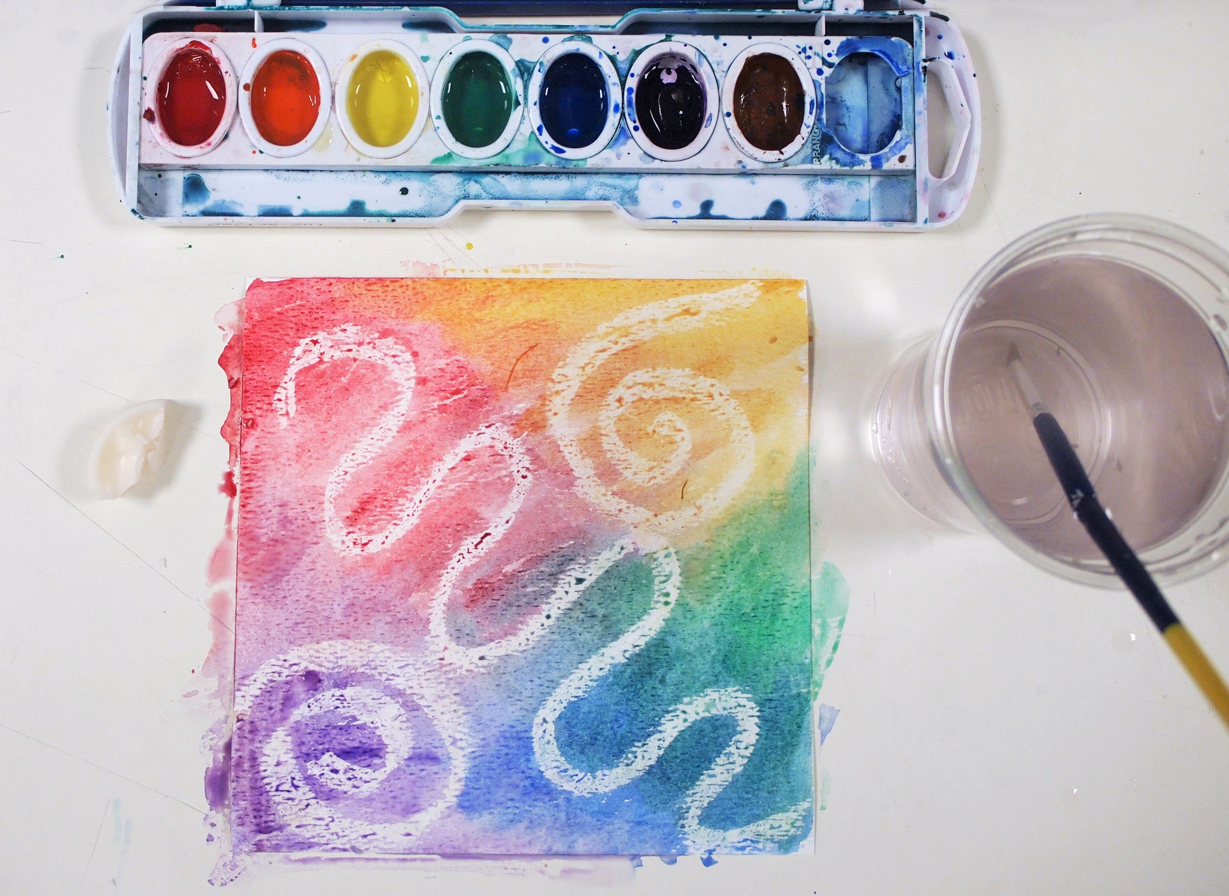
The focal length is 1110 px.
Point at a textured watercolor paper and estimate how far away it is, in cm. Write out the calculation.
Position in the image: (524, 569)
Edge pixels: (239, 441), (809, 697)
Apparent size = √((809 − 239)² + (697 − 441)²) = 625 px
Real size ≈ 15.3 cm
Depth = focal length × real size ÷ apparent size = 1110 × 15.3 ÷ 625 = 27.2 cm
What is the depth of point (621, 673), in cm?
27.1
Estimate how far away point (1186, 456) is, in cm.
24.0
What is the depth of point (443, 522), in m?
0.27
